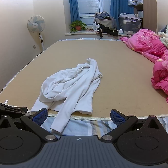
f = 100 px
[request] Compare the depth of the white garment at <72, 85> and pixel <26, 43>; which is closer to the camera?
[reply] the white garment at <72, 85>
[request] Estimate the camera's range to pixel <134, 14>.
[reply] 176.5 centimetres
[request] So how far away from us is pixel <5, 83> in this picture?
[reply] 135.1 centimetres
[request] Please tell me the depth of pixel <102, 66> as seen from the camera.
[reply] 73.4 centimetres
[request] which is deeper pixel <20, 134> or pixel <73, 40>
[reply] pixel <73, 40>
